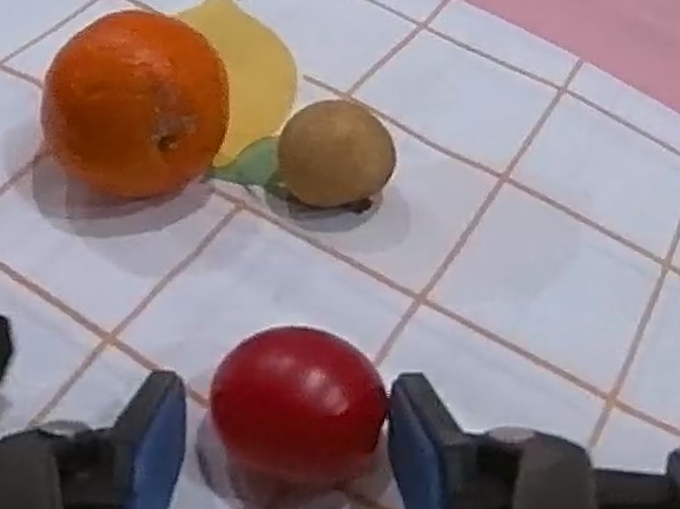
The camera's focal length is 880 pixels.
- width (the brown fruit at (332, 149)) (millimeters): 27
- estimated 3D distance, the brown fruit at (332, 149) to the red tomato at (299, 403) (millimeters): 82
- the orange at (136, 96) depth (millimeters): 186
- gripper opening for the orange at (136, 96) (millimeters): 43
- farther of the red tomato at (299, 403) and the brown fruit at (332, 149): brown fruit
